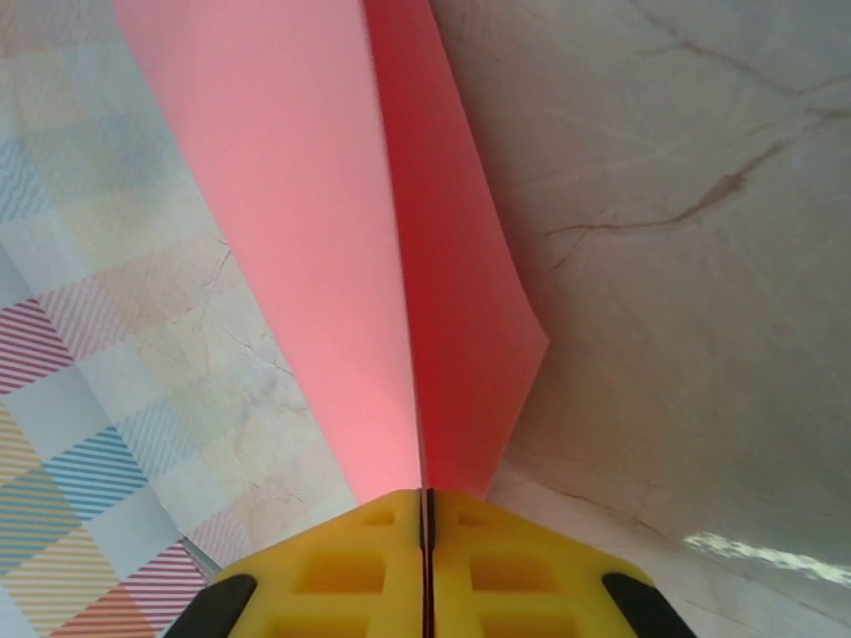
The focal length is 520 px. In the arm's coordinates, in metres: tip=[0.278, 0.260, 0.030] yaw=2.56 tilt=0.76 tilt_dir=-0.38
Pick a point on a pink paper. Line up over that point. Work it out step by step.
Pink paper: at (321, 126)
Where the gripper would land: (469, 477)
Error right in the picture ≈ -0.039 m
Error up in the picture ≈ 0.058 m
Picture right, in the arm's axes = (cos(yaw), sin(yaw)) = (cos(2.56), sin(2.56)) = (-0.836, 0.549)
Picture up, in the arm's axes = (-sin(yaw), cos(yaw)) = (-0.549, -0.836)
Move = error right · picture right + error up · picture up = -0.039 · (-0.836, 0.549) + 0.058 · (-0.549, -0.836) = (0.001, -0.070) m
Goal = tip + move = (0.278, 0.260) + (0.001, -0.070) = (0.279, 0.190) m
Length of the move = √(0.001² + (-0.070)²) = 0.070 m
Already lined up (within 0.02 m)? 0.070 ≥ 0.02, so no
